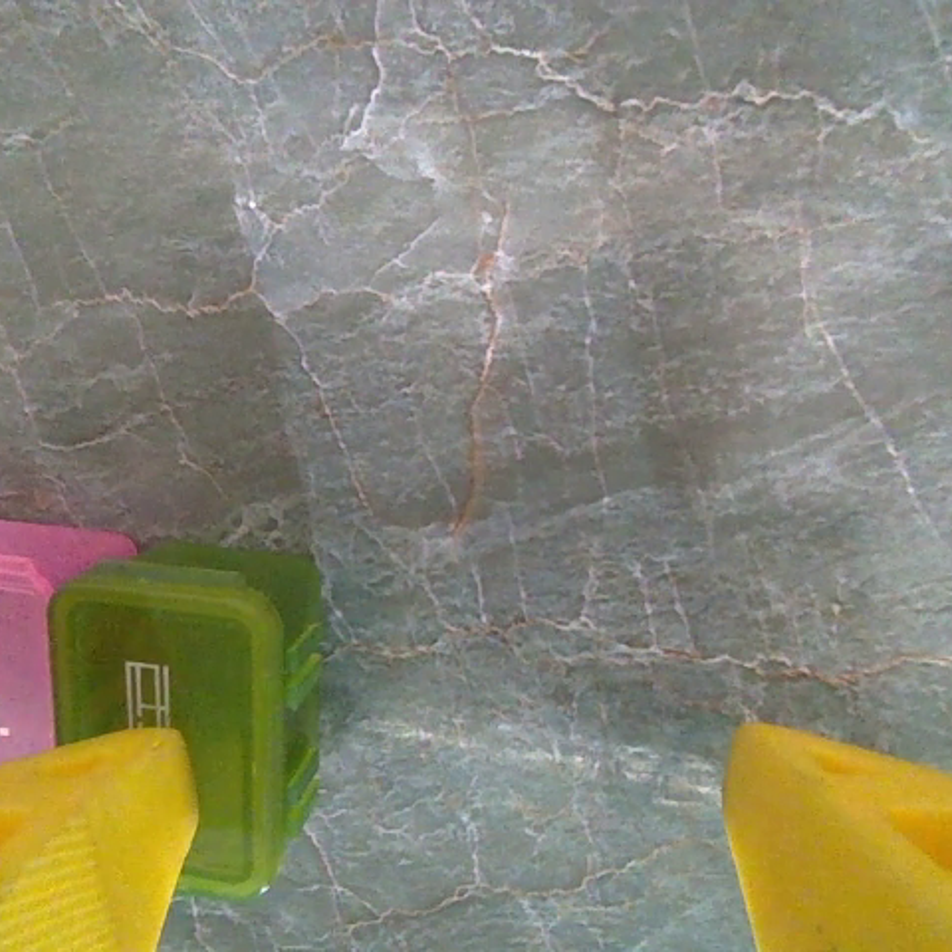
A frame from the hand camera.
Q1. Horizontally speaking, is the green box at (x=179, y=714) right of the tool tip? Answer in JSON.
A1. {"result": false}

